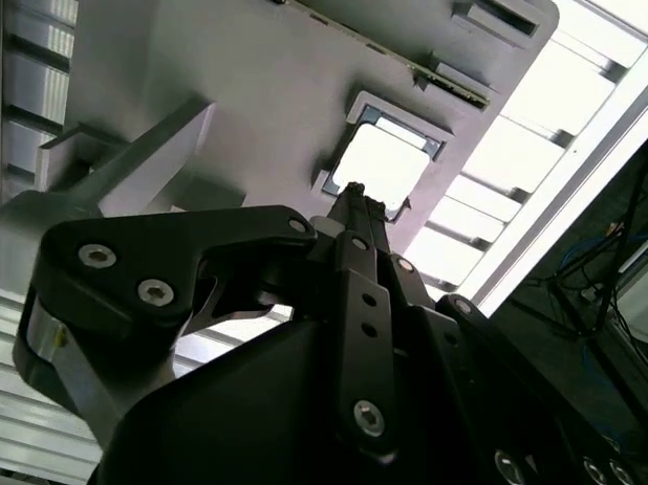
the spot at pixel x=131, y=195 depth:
0.153m.
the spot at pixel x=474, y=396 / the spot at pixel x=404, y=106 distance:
0.178m.
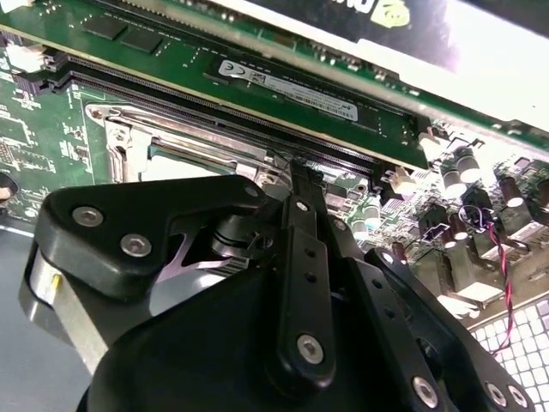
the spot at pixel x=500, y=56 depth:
0.046m.
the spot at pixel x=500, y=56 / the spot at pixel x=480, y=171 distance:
0.118m.
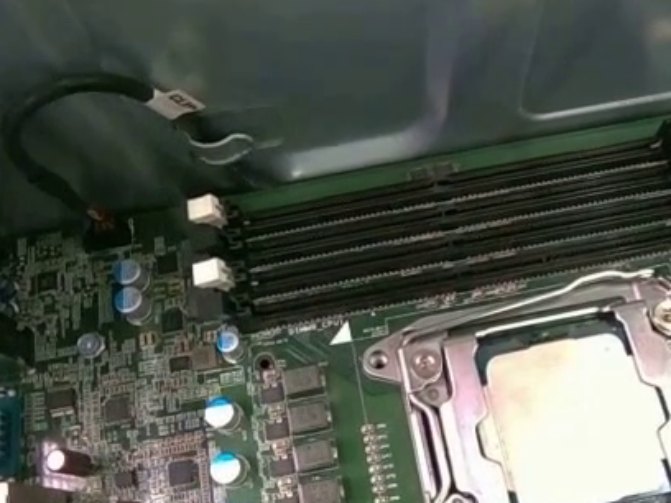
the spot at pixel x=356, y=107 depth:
0.190m.
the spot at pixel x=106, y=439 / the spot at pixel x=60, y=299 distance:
0.046m.
